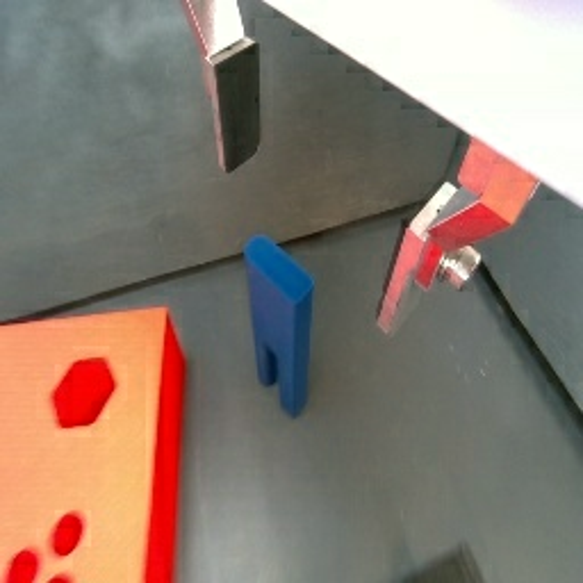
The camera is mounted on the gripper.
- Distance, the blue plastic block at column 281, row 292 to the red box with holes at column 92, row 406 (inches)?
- Close to 6.0 inches.
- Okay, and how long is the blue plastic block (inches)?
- It's about 3.7 inches long.
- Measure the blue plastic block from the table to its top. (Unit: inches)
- It stands 4.0 inches high.
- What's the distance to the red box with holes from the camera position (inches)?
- Somewhere near 9.2 inches.
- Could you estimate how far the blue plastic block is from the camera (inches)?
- 6.7 inches.
